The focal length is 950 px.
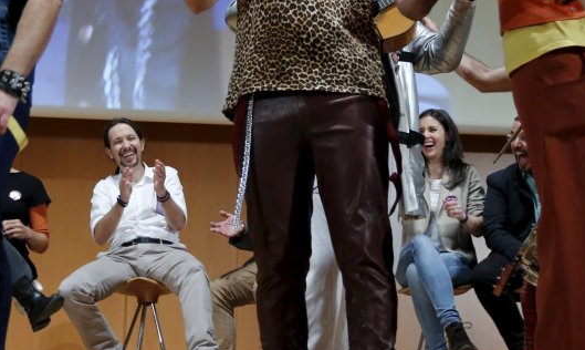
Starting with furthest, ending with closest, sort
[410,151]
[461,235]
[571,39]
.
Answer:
[461,235] → [410,151] → [571,39]

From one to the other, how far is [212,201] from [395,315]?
13.0 feet

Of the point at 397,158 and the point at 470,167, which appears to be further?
the point at 470,167

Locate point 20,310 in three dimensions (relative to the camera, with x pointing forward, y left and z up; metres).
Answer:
(4.73, 1.35, -0.67)

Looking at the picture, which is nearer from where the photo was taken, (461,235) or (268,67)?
(268,67)

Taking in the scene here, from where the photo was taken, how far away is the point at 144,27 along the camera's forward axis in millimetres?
5364

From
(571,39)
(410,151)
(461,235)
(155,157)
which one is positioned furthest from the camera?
(155,157)

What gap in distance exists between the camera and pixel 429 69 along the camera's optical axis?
10.5ft

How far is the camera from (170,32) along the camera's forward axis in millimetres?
5409

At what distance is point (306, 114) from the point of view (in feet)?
7.21

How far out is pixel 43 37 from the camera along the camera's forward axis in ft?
6.65

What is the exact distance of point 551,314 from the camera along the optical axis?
2.00 metres

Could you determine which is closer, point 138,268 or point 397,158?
point 397,158

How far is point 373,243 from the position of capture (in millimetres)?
2135

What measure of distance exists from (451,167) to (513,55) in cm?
307

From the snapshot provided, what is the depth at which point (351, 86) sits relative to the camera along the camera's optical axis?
2209 mm

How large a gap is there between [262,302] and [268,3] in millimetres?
712

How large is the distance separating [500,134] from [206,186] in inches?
74.5

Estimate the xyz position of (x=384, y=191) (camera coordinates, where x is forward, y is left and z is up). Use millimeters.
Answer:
(2218, -211, -36)

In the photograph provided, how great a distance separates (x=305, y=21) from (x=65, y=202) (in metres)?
3.92

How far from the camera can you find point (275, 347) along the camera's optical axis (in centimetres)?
215

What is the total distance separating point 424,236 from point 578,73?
2719 mm

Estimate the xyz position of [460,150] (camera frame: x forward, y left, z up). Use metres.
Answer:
(5.26, -0.92, 0.14)
